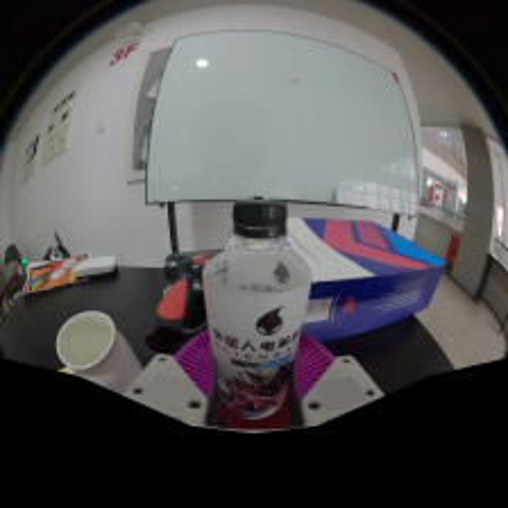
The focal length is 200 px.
Set the gripper width for the black cap: how wide is it?

approximately 1.7 cm

What's the camera depth reading for the black cap?

approximately 9.1 cm

Is the large whiteboard nearer the camera than the white cup at (x=107, y=357), or is it the reverse?

the white cup

Give me the longest visible dimension of the black cap.

approximately 2.5 cm

